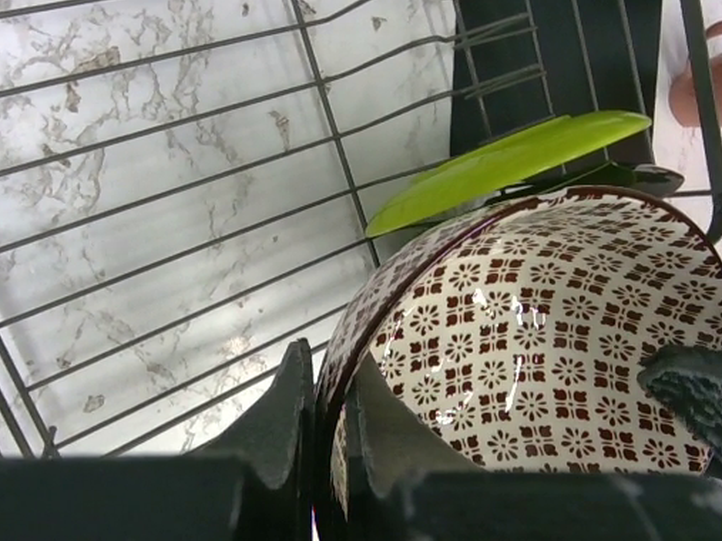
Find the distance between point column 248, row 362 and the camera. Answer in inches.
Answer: 12.3 inches
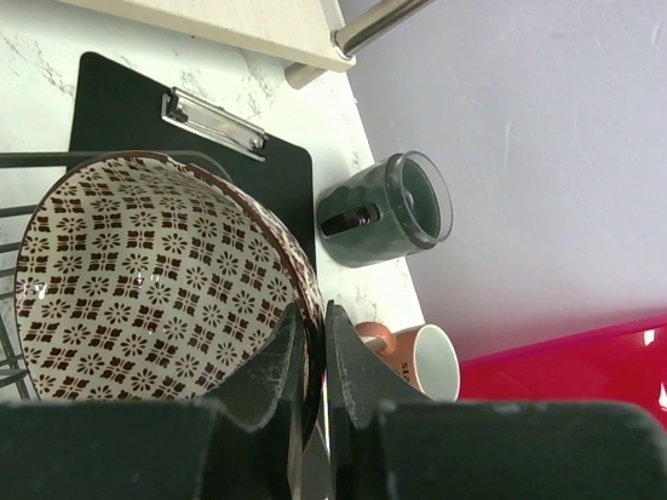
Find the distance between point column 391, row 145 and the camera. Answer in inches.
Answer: 23.9 inches
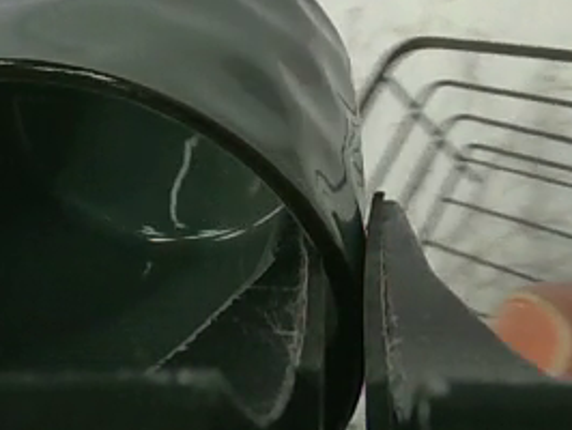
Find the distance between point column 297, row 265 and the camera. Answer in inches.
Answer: 4.4 inches
